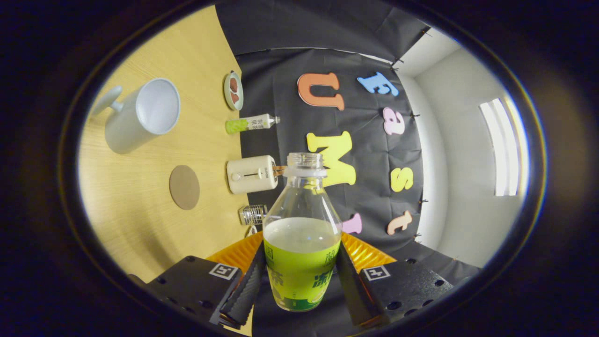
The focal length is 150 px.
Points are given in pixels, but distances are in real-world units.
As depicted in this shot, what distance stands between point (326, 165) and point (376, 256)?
2.508 feet

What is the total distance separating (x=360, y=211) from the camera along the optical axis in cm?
87.9

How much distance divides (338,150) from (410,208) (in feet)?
2.64

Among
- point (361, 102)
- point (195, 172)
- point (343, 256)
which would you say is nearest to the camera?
point (343, 256)

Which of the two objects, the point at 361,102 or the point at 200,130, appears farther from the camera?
the point at 361,102

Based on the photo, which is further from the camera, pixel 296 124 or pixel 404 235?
pixel 404 235

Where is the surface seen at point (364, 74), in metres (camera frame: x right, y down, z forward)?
(0.456, -0.842, 0.831)

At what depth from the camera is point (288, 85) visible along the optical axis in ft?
2.45

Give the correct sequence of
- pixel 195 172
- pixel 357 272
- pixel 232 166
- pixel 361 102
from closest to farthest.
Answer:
pixel 357 272, pixel 195 172, pixel 232 166, pixel 361 102

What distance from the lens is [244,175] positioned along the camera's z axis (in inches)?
19.12

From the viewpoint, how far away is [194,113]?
31.6cm

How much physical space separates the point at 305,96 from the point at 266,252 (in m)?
0.88

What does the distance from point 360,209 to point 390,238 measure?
0.47 meters

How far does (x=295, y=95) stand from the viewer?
2.502 feet

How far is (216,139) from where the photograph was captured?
463 millimetres

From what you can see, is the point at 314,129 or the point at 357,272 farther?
the point at 314,129

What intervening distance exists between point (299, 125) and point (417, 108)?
1.15 metres

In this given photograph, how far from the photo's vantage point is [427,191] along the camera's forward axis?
1.01m

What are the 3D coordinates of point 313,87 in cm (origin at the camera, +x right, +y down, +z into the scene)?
(6.0, -57.8, 77.4)

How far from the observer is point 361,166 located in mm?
869

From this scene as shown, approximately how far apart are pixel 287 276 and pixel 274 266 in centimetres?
1.3

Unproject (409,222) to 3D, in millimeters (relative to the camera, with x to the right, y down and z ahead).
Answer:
(867, 479, 937)

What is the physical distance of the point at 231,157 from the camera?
587 millimetres
